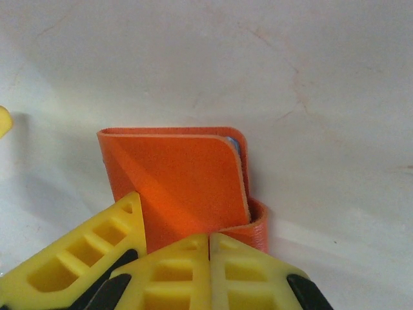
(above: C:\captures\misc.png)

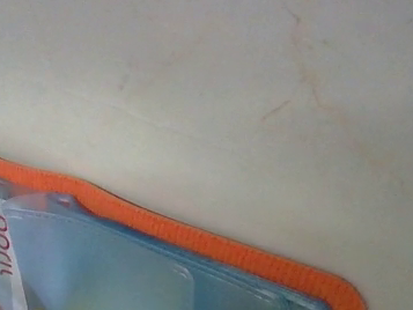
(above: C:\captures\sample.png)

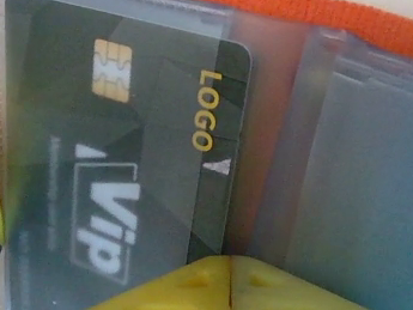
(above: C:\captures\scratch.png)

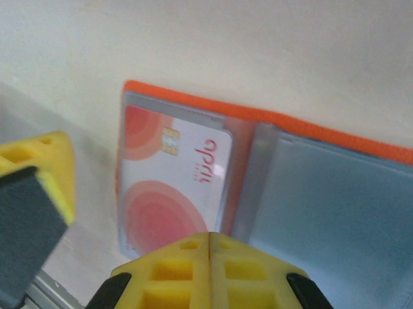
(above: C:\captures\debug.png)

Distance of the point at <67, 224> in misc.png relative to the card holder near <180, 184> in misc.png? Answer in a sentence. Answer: The distance from the card holder near <180, 184> in misc.png to the point at <67, 224> in misc.png is 12.0 centimeters.
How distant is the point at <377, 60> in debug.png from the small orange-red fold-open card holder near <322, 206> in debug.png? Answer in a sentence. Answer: From the small orange-red fold-open card holder near <322, 206> in debug.png to the point at <377, 60> in debug.png it is 5.3 centimeters.
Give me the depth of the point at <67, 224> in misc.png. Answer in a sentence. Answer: The point at <67, 224> in misc.png has a depth from the camera of 17.9 centimeters.
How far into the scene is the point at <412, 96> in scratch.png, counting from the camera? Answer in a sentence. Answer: The point at <412, 96> in scratch.png lies at roughly 7.2 centimeters from the camera.
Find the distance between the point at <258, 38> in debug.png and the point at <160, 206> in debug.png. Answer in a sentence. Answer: The 3D distance between the point at <258, 38> in debug.png and the point at <160, 206> in debug.png comes to 9.4 centimeters.
